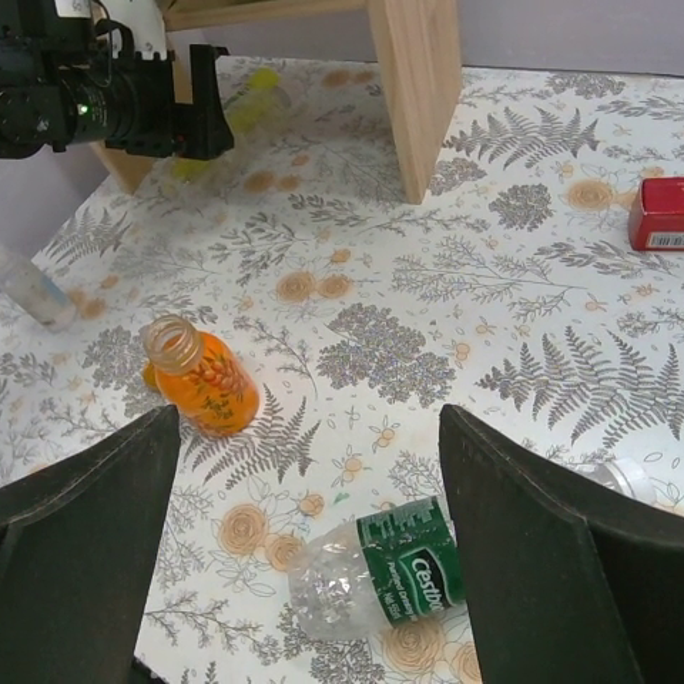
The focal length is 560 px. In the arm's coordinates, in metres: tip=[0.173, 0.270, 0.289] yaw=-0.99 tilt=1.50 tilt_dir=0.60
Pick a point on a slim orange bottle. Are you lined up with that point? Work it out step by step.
Slim orange bottle: at (195, 371)
Where the gripper would land, going straight down: (426, 596)
Gap right in the picture ≈ -0.147 m
Gap up in the picture ≈ 0.156 m
Picture right, in the arm's axes = (cos(yaw), sin(yaw)) = (cos(-0.99), sin(-0.99)) = (0.549, -0.836)
Picture up, in the arm's axes = (-sin(yaw), cos(yaw)) = (0.836, 0.549)
Move = gap right × picture right + gap up × picture up = -0.147 × (0.549, -0.836) + 0.156 × (0.836, 0.549) = (0.050, 0.209) m
Goal = tip + move = (0.173, 0.270) + (0.050, 0.209) = (0.223, 0.479) m
Distance to move = √(0.050² + 0.209²) = 0.215 m
Lined up (within 0.02 m)? 0.215 ≥ 0.02, so no
